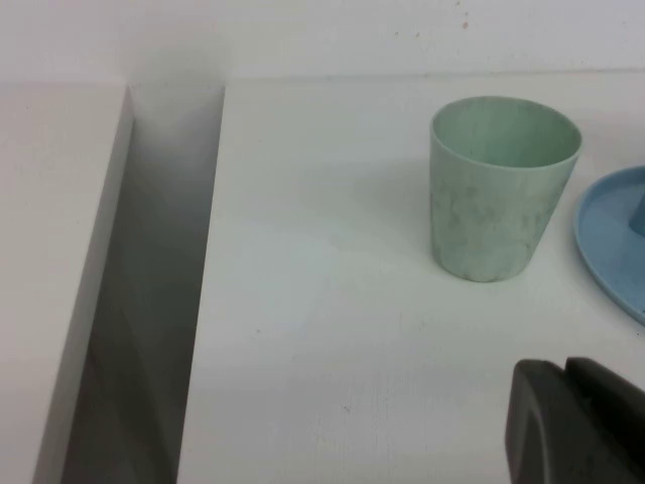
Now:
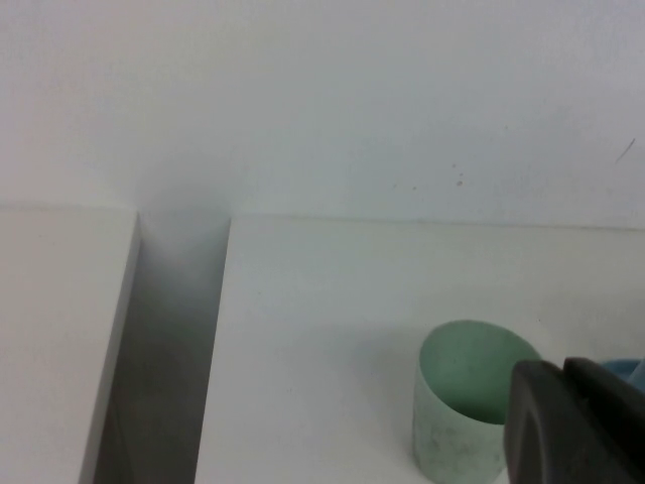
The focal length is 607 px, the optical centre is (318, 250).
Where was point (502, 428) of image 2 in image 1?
[530, 169]
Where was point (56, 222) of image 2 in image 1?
[41, 96]
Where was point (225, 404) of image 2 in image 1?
[228, 229]
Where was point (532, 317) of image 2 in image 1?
hidden
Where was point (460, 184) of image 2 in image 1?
[465, 24]
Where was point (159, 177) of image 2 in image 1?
[145, 38]
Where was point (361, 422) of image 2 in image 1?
[374, 237]
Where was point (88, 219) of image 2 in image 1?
[74, 92]
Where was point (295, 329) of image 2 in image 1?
[299, 168]
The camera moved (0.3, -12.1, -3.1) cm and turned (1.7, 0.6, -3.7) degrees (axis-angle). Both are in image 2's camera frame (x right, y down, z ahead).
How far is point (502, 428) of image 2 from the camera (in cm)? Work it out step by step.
In image 1: (530, 169)
Lens distortion: small
Without the rotation = (530, 169) rotated by (-1.7, -0.6, 3.7) degrees = (526, 201)
Parallax in y = 201 − 428 = -227 px
Pixels from centre = 201 − 250 = -49 px
Depth = (focal length × move down − pixels from centre × move ahead) ÷ parallax = (607 × (-12.1) − (-49) × (-3.1)) ÷ (-227) = (-7344.7 − 151.9) ÷ (-227) = -7496.6 ÷ (-227) = 33.0 cm
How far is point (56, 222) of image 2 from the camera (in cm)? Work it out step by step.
In image 1: (41, 96)
Lens distortion: small
Without the rotation = (41, 96) rotated by (-1.7, -0.6, 3.7) degrees = (45, 97)
Parallax in y = 97 − 222 = -125 px
Pixels from centre = 97 − 250 = -153 px
Depth = (focal length × move down − pixels from centre × move ahead) ÷ parallax = (607 × (-12.1) − (-153) × (-3.1)) ÷ (-125) = (-7344.7 − 474.3) ÷ (-125) = -7819 ÷ (-125) = 62.6 cm
